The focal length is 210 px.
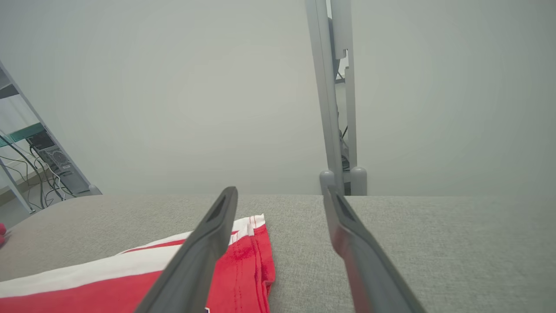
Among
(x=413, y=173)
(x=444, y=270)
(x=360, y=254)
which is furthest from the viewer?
(x=413, y=173)

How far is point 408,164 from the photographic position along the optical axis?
1.612ft

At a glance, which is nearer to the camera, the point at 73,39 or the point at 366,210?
the point at 366,210

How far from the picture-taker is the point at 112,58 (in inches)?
21.15

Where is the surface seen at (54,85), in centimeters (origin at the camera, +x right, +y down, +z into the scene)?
(-69.2, -27.7, 63.2)

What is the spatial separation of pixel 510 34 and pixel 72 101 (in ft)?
3.510

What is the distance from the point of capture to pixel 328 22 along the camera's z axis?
390 mm

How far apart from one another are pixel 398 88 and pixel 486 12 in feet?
0.529

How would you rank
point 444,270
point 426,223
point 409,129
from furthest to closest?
point 409,129 > point 426,223 > point 444,270

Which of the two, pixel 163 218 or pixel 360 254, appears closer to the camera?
pixel 360 254

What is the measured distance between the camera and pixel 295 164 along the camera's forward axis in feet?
1.871

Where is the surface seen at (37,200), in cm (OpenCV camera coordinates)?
(-181.7, 19.3, 153.5)

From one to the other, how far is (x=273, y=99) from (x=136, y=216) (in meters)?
0.355

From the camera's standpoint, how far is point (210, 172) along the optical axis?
0.665m

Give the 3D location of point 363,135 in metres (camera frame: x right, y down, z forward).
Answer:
(0.194, -0.088, 0.489)

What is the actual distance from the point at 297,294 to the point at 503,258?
162 millimetres

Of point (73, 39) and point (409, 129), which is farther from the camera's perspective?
point (73, 39)

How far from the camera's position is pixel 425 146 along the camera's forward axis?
457 mm

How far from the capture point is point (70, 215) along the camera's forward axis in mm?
398

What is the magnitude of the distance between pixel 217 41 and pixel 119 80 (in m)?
0.324

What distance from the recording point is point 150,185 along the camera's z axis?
2.552 feet

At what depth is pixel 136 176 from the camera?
0.768 m

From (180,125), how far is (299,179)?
365 millimetres
